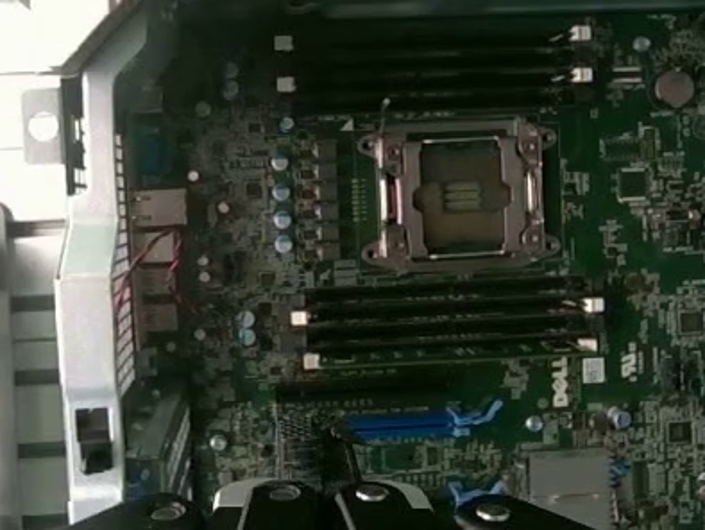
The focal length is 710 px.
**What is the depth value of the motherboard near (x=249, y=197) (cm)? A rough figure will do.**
It's roughly 35 centimeters from the lens.

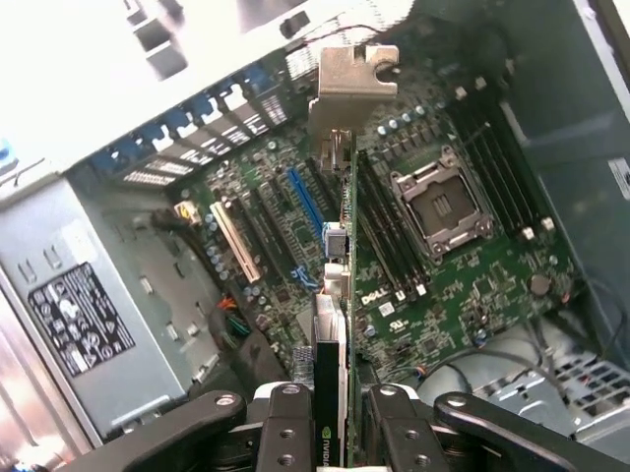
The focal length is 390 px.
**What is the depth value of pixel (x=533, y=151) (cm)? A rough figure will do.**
It's roughly 36 centimeters from the lens.

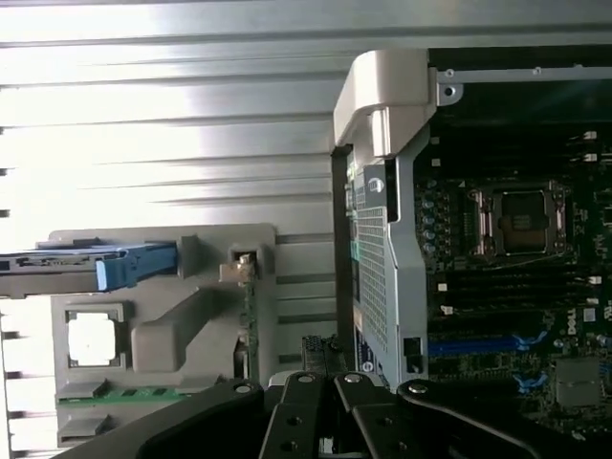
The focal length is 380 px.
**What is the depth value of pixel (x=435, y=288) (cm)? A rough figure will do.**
It's roughly 36 centimeters from the lens.

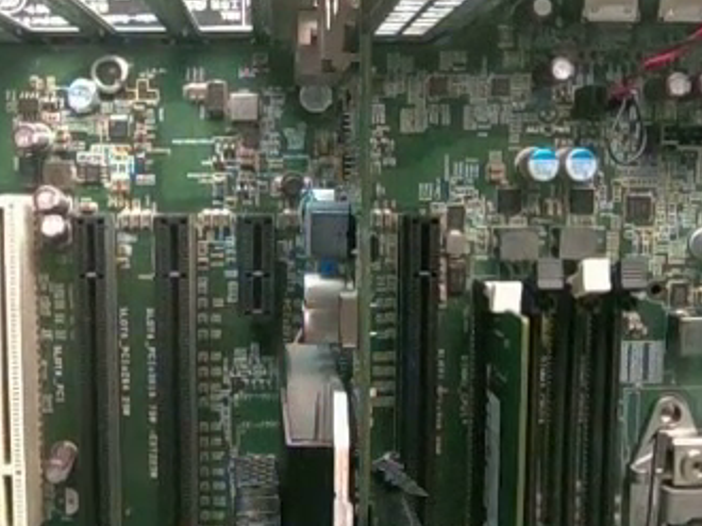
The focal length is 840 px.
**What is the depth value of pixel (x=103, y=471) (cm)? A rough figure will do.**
It's roughly 21 centimeters from the lens.

